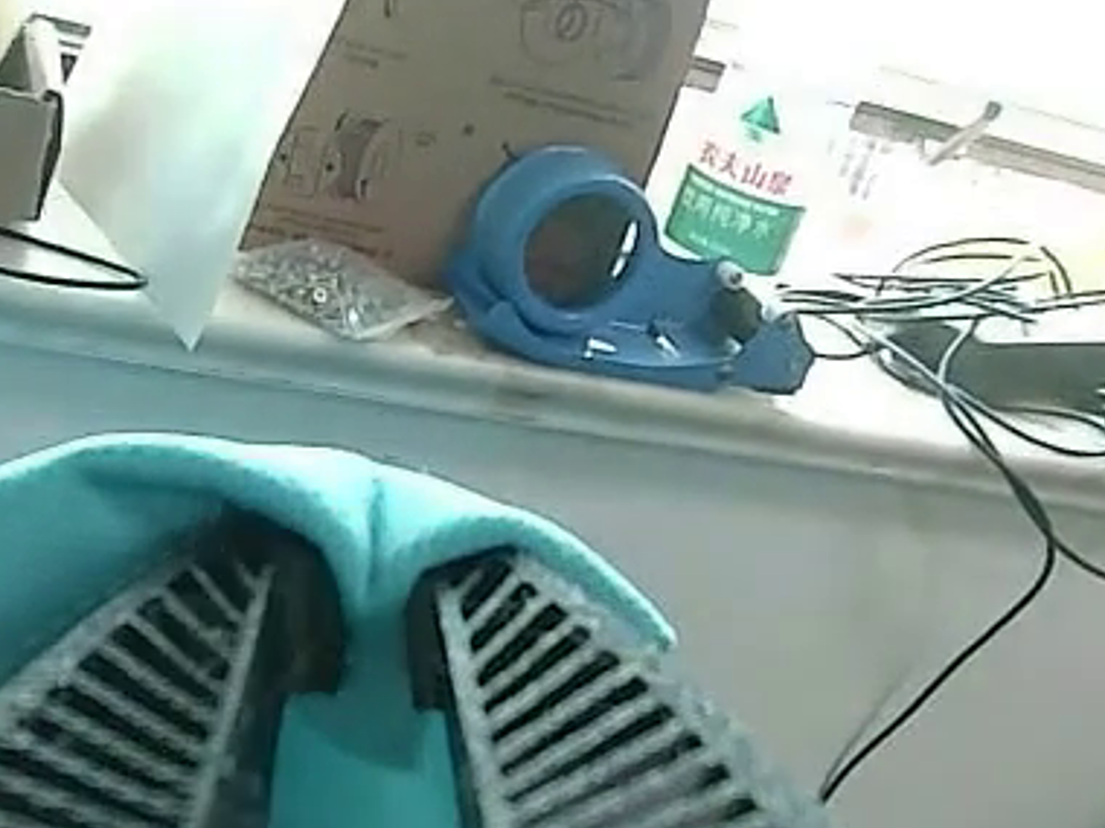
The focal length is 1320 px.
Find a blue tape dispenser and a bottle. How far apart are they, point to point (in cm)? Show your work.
Blue tape dispenser: at (673, 321), depth ≈ 53.2 cm
Bottle: at (737, 210), depth ≈ 55.5 cm
Difference in the image plane ≈ 5.6 cm
Depth difference = 55.5 - 53.2 = 2.3 cm
Straight-line distance = sqrt(difference in the image plane^2 + depth difference^2) = sqrt(5.6^2 + 2.3^2) = 6.1 cm
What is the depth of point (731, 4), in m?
0.553
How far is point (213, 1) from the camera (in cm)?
47.7
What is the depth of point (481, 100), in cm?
50.9
